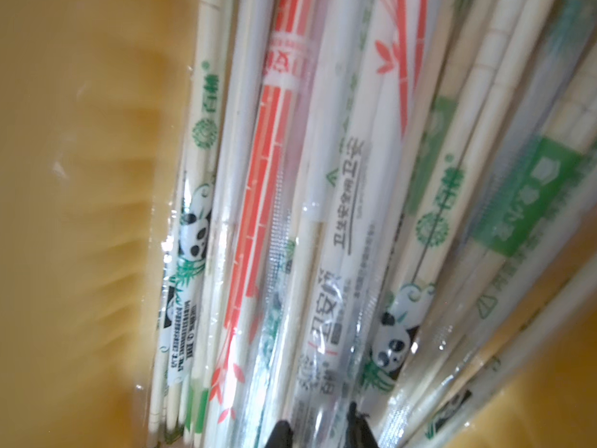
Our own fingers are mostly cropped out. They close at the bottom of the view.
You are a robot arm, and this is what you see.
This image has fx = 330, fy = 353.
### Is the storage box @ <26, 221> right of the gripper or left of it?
left

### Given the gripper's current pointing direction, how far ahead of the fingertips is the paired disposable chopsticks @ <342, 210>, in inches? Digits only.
0.4

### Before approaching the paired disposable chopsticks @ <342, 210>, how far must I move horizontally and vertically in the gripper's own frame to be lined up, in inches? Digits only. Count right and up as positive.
[0.1, 2.5]

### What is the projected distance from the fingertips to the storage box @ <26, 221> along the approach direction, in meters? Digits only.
0.017

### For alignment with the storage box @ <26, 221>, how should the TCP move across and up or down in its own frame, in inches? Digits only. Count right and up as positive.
[-3.2, 2.3]

